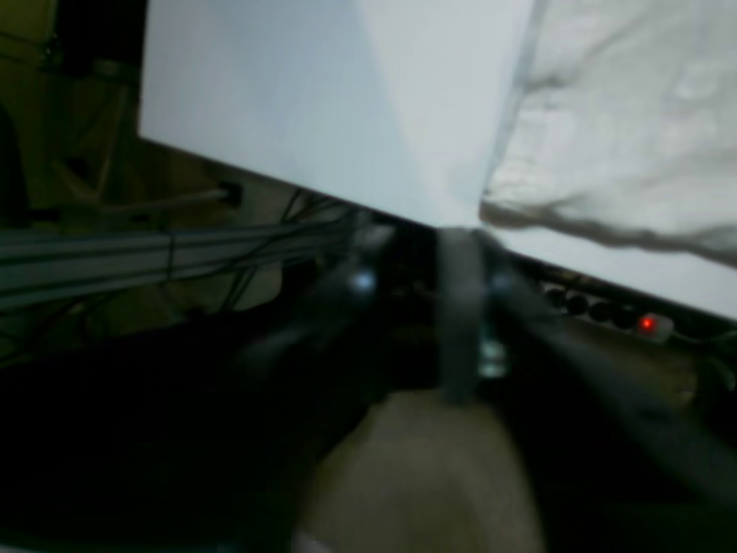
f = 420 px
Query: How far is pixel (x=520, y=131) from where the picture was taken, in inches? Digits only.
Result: 5.4
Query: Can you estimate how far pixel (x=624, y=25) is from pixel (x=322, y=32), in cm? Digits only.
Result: 11.2
